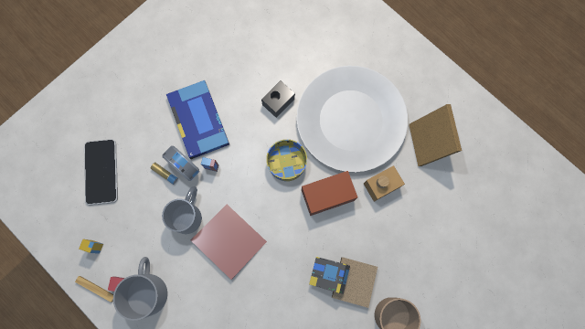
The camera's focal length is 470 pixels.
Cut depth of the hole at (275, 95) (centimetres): 2.3 cm
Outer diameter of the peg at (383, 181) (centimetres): 2.4 cm
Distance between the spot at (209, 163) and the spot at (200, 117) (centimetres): 12.5 cm
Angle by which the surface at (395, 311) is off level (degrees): 0°
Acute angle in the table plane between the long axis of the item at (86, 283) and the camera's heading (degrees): 65°
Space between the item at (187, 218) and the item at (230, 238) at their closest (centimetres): 0.9 cm
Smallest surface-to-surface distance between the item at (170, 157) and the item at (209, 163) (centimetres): 1.0 cm
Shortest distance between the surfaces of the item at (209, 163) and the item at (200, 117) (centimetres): 2.0 cm
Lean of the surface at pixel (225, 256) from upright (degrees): 81°
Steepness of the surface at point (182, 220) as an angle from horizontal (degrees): 0°
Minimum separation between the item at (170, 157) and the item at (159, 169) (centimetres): 1.1 cm
